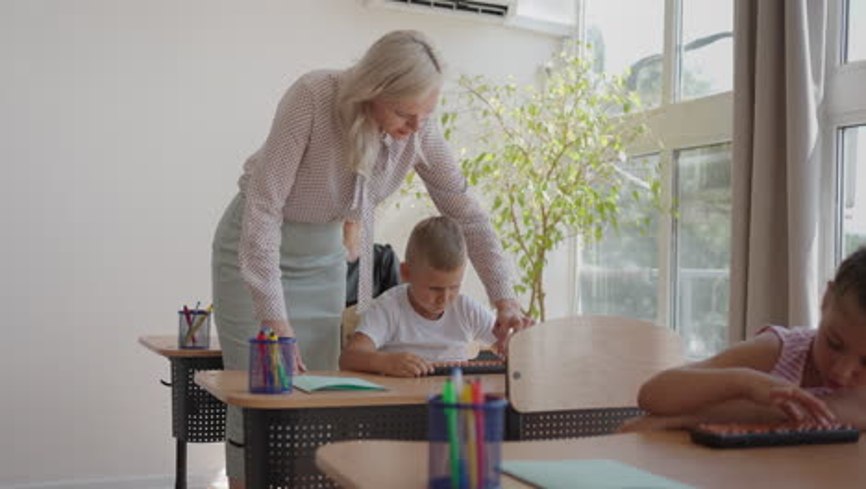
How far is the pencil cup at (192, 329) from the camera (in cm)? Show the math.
Edges: (194, 308), (194, 349)
Real size ≈ 14.0 cm
Size in the image = 349 − 308 = 41 px
Focal length ≈ 960 px
Depth = focal length × real size / size in the image = 960 × 14.0 / 41 = 327.8 cm
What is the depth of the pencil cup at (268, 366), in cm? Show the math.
Edges: (277, 337), (277, 394)
Real size ≈ 11.1 cm
Size in the image = 394 − 337 = 57 px
Depth = focal length × real size / size in the image = 960 × 11.1 / 57 = 186.9 cm
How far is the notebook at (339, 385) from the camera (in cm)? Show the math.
Edges: (292, 386), (383, 386)
Real size ≈ 18.5 cm
Size in the image = 383 − 292 = 91 px
Depth = focal length × real size / size in the image = 960 × 18.5 / 91 = 195.2 cm
